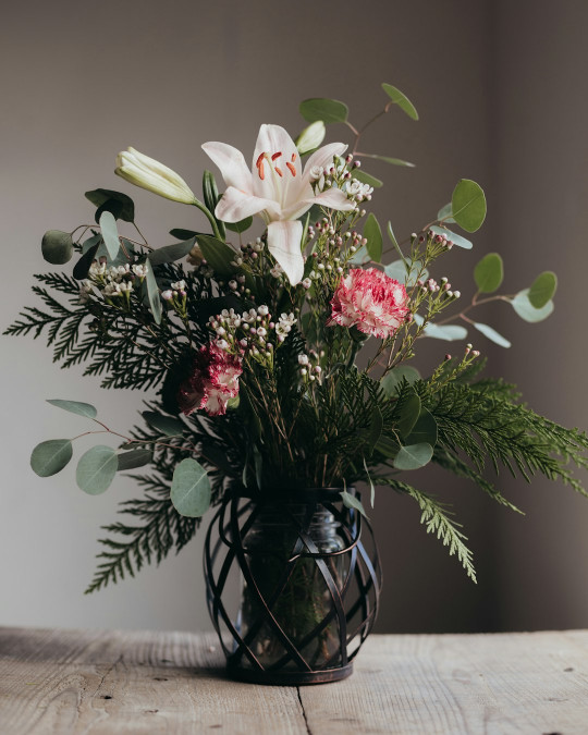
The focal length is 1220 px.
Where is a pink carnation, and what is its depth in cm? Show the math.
Location: (369, 303)
Edges: (333, 296), (408, 310)
Size in the image = √((408 - 333)² + (310 - 296)²) = 76 px
Real size ≈ 6.9 cm
Distance from the camera = focal length · real size / size in the image = 1220 · 6.9 / 76 = 110.8 cm
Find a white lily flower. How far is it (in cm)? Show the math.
Location: (276, 191)
Edges: (224, 143), (303, 274)
Size in the image = √((303 - 224)² + (274 - 143)²) = 153 px
Real size ≈ 14.0 cm
Distance from the camera = focal length · real size / size in the image = 1220 · 14.0 / 153 = 111.6 cm
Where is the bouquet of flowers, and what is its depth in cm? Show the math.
Location: (284, 341)
Edges: (19, 319), (585, 437)
Size in the image = √((585 - 19)² + (437 - 319)²) = 578 px
Real size ≈ 54.9 cm
Distance from the camera = focal length · real size / size in the image = 1220 · 54.9 / 578 = 115.9 cm
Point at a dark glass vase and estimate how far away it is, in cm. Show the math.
Location: (292, 586)
Edges: (285, 494), (298, 684)
Size in the image = √((298 - 285)² + (684 - 494)²) = 190 px
Real size ≈ 18.1 cm
Distance from the camera = focal length · real size / size in the image = 1220 · 18.1 / 190 = 116.2 cm
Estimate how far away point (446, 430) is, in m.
1.164
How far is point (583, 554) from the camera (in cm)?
151.4
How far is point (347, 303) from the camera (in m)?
1.092
